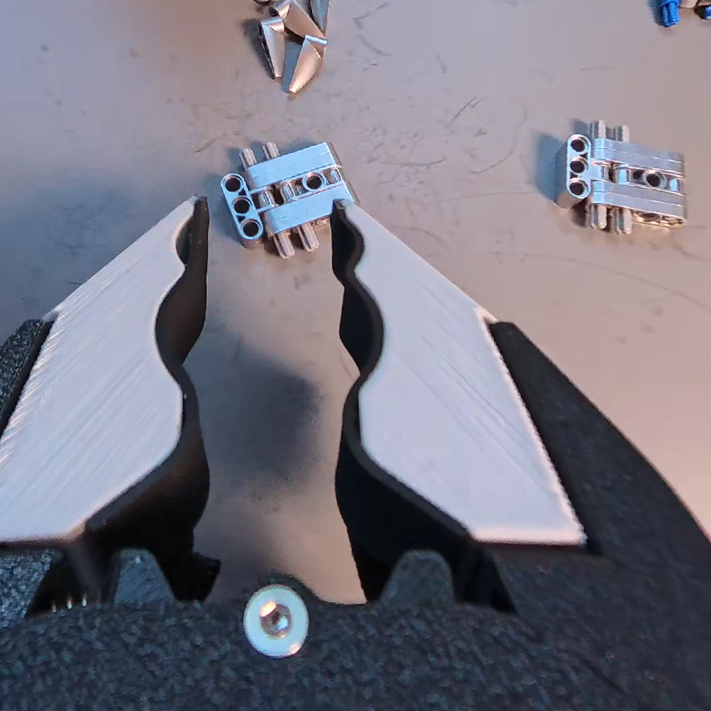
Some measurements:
pixel (627, 469) observed depth (millimetres) = 80
depth reading for pixel (595, 451) (millimetres) = 82
true distance pixel (493, 549) to pixel (565, 588) (millimetres) = 7
